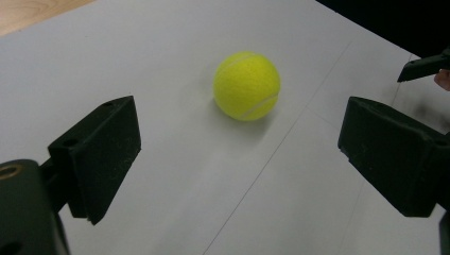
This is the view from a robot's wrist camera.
For the ball at 246,84, the width is 61 mm.
